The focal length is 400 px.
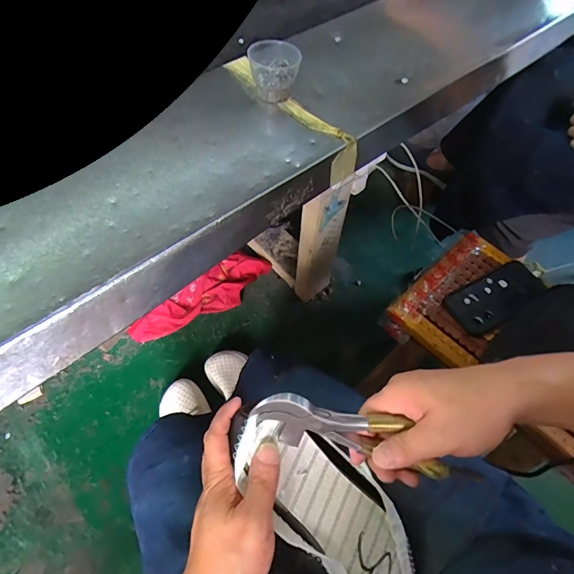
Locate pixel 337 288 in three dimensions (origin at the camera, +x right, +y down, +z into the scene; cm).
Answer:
(15.7, 0.3, 122.6)

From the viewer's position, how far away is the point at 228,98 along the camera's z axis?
507 mm

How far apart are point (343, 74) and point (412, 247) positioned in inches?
34.45

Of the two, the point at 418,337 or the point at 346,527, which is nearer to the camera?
the point at 346,527

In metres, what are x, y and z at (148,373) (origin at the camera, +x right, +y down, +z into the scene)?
(-0.366, 0.228, 1.054)

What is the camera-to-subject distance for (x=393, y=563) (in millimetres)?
362

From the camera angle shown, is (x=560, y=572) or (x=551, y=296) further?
(x=551, y=296)

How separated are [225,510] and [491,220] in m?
0.876

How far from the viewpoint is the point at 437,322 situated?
630 mm

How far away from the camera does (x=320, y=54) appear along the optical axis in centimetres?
58.4

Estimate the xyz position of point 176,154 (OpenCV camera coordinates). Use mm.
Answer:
(-126, -151, 452)

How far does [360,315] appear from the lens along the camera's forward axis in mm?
1209

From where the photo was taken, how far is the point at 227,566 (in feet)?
0.888

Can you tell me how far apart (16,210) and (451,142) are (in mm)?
1055

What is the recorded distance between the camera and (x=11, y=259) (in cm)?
37.6

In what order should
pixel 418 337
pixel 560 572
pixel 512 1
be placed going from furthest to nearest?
pixel 512 1 > pixel 418 337 > pixel 560 572

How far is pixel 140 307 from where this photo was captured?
1.272ft

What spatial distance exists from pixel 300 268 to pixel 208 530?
2.534ft

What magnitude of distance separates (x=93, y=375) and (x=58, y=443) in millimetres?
174

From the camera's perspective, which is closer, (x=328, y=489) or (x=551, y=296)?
(x=328, y=489)

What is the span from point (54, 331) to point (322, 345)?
869 mm

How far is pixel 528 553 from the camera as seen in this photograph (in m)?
0.359

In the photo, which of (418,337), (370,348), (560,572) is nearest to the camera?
(560,572)
